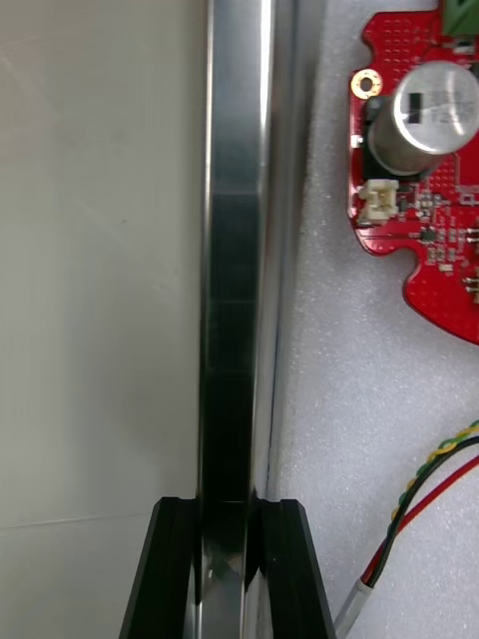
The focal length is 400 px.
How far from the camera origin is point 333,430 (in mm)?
123

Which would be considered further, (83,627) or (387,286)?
(83,627)

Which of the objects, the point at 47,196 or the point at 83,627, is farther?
the point at 83,627

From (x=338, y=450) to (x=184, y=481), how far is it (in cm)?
5.1

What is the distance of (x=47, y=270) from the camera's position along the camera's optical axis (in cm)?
11.4

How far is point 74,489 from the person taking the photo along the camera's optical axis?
0.126 m

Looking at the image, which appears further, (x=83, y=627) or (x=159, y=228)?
(x=83, y=627)

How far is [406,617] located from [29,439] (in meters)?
0.140

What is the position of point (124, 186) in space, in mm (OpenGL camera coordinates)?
(-30, 38, -112)

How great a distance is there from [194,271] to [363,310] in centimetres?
5.2

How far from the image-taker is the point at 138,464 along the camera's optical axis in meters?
0.127

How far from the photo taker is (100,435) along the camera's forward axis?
12.3cm

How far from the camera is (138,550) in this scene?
133mm

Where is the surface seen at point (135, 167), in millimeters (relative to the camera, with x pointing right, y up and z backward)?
(-27, 43, -111)

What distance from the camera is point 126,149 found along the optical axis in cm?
11.0

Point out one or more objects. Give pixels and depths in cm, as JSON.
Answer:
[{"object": "bare bench", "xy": [99, 249], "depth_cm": 11.5}]

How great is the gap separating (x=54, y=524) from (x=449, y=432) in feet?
0.428

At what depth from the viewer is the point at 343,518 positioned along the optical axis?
12.9 centimetres
